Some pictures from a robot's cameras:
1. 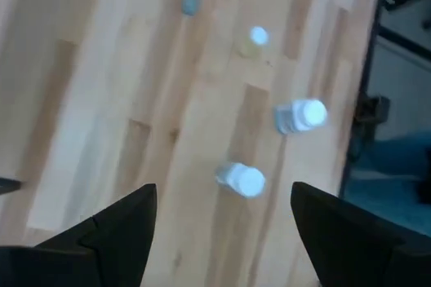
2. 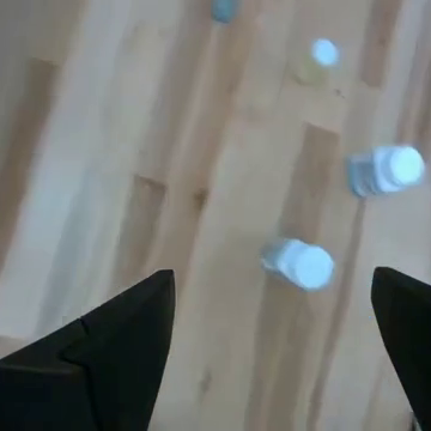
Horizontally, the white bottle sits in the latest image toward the right.
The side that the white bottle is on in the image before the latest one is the right.
